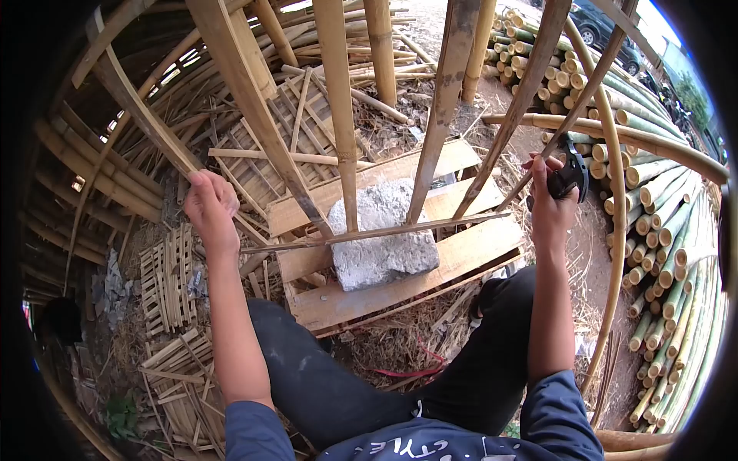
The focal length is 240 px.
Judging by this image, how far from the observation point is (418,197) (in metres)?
0.326

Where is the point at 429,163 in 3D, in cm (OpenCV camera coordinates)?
(5.9, -8.0, 24.3)

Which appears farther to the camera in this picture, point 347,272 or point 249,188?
point 249,188

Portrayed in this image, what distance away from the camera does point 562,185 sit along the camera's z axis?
0.687 feet

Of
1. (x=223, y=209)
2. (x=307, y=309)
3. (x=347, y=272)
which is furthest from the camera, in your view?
(x=307, y=309)

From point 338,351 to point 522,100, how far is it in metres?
0.866

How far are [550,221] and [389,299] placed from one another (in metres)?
0.356

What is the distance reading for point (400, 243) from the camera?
17.16 inches

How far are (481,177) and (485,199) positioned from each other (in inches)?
13.66

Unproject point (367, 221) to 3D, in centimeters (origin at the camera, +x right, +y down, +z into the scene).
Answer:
(-1.6, -3.1, 45.3)

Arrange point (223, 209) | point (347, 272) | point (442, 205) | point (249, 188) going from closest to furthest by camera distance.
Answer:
1. point (223, 209)
2. point (347, 272)
3. point (442, 205)
4. point (249, 188)

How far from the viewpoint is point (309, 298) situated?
0.509 m

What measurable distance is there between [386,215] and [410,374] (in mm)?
584

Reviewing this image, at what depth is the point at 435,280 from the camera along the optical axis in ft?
1.659

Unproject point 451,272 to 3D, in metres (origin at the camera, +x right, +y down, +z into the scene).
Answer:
(0.171, 0.078, 0.511)

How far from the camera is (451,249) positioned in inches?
20.65

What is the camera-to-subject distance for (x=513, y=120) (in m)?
0.171

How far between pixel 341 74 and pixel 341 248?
1.113 ft

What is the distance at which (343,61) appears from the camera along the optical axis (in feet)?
0.401

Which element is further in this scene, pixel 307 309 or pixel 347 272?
pixel 307 309

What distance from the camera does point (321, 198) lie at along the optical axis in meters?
0.590

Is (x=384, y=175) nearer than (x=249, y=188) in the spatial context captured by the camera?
Yes

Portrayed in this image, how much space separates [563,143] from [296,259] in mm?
550
